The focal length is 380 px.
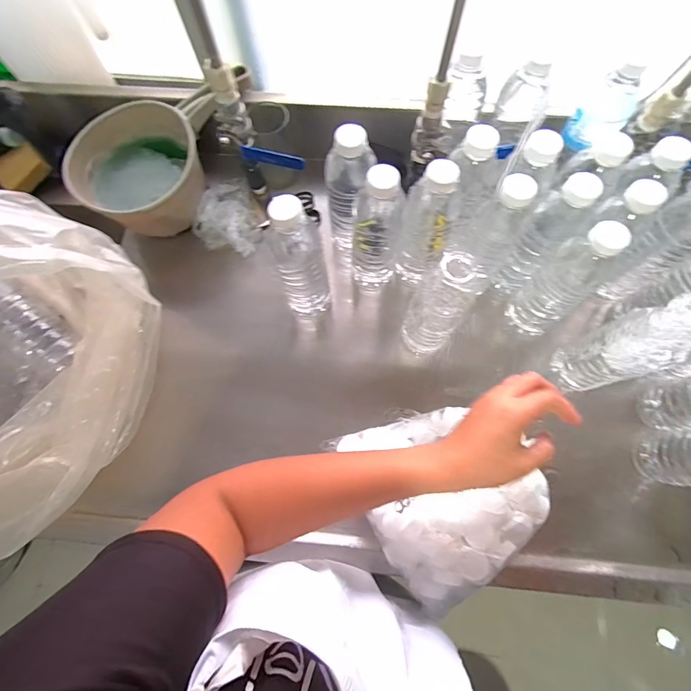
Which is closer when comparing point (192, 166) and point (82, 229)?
point (82, 229)

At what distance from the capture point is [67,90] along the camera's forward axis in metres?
0.604

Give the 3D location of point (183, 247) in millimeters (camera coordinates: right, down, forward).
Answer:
(-255, -154, 601)

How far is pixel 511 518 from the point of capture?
0.410 meters

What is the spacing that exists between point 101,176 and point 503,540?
726 millimetres

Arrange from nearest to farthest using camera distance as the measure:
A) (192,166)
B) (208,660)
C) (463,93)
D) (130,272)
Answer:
(208,660) < (130,272) < (463,93) < (192,166)

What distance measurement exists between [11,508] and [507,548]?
53.7 centimetres

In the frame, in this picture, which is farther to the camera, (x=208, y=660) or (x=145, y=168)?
(x=145, y=168)

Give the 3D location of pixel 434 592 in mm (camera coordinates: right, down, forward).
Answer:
(95, 261, 404)

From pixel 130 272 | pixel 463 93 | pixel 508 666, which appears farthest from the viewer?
pixel 508 666

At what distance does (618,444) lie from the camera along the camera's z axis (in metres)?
0.487

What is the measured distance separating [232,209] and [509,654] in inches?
58.35

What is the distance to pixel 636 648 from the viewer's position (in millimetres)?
1176

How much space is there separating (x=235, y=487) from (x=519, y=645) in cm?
134.2

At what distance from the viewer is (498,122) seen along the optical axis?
484mm

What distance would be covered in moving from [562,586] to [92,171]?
826 mm

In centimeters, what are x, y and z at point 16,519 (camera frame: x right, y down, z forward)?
(-36.4, 19.3, 42.1)

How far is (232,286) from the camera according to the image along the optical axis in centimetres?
59.4

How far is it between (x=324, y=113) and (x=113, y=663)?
0.644 m

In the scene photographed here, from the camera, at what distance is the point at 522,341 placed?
1.755ft

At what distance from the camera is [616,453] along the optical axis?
1.593 feet

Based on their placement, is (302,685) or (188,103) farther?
(188,103)

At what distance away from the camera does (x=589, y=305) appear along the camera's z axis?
0.539 metres
